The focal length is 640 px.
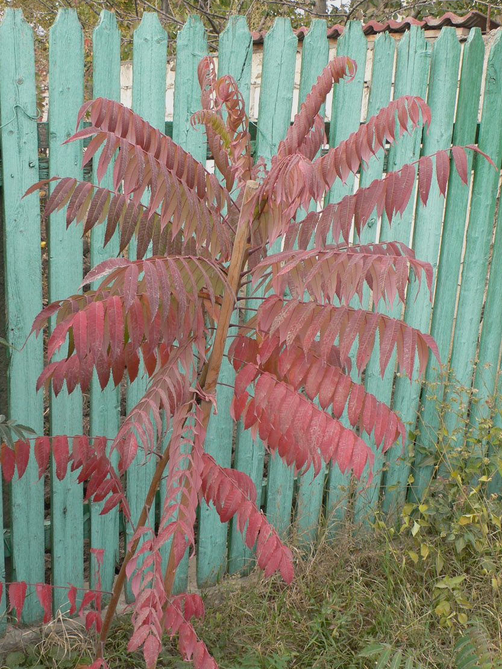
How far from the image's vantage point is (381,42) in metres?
3.08

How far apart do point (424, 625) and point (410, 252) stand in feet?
5.62

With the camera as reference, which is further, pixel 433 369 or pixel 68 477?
pixel 433 369

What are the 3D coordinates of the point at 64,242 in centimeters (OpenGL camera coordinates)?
(-75, 37, -257)

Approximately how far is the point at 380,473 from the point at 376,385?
464mm

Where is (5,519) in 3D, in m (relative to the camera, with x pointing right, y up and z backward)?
(-1.12, -0.84, -2.87)

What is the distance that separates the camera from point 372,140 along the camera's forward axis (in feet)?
6.16

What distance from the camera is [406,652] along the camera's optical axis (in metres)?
2.52

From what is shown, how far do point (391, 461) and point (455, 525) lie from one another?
2.01 feet

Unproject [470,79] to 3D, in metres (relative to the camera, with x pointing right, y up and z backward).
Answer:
(1.08, 1.26, -3.26)

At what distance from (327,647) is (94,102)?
2201 millimetres

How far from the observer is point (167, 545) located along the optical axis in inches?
115

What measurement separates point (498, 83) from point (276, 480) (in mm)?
2320

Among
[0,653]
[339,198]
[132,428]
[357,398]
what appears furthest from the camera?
[339,198]

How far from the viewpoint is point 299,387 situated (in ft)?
6.02

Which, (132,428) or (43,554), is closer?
(132,428)

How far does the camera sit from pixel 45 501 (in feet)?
9.95

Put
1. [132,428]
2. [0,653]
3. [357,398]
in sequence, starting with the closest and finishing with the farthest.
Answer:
[132,428], [357,398], [0,653]

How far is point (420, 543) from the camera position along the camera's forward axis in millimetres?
3029

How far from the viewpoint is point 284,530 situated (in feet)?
10.6

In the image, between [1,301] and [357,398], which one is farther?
[1,301]

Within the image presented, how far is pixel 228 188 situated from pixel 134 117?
1.18 ft

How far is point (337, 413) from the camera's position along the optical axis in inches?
69.7
